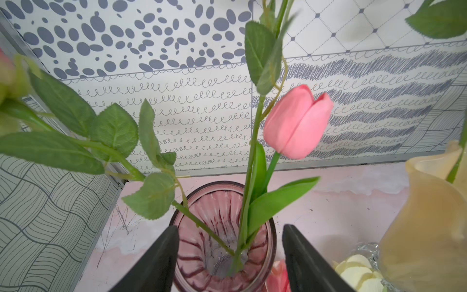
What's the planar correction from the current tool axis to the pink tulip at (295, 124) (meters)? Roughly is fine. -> right 0.04 meters and up 0.05 meters
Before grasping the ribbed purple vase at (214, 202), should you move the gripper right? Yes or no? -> no
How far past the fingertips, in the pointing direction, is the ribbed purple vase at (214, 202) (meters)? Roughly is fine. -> approx. 0.07 meters
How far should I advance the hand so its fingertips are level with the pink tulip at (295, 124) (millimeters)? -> approx. 26 millimeters
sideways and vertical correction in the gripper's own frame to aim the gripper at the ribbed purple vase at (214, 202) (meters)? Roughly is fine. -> left 0.02 meters and down 0.05 meters
